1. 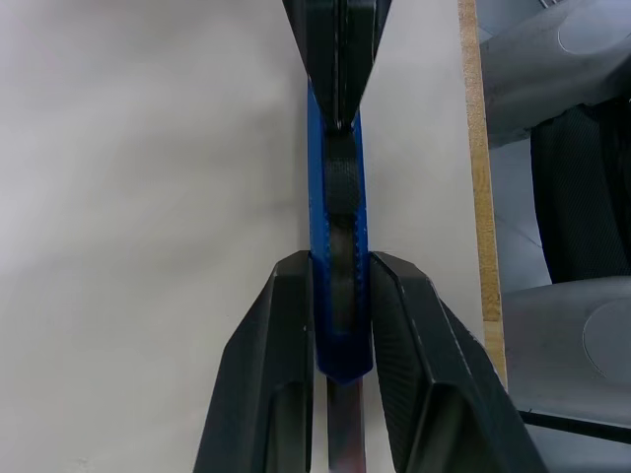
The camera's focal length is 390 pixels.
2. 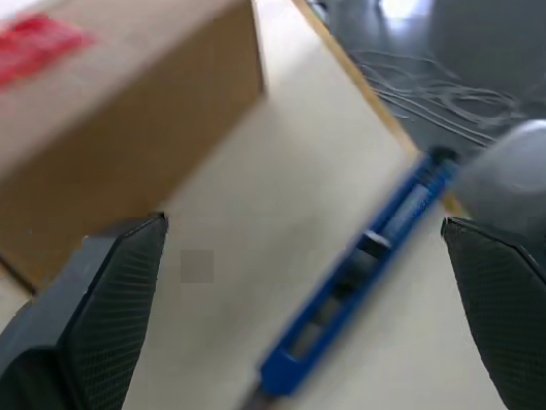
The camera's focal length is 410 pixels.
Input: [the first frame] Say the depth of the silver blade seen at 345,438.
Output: 8.9 cm
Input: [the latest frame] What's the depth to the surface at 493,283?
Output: 7.8 cm
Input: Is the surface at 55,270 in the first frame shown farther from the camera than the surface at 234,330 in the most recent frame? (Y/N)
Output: N
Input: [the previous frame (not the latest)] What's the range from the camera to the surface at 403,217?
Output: 11.5 cm
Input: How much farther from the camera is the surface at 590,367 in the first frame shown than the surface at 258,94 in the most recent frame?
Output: 6.9 cm
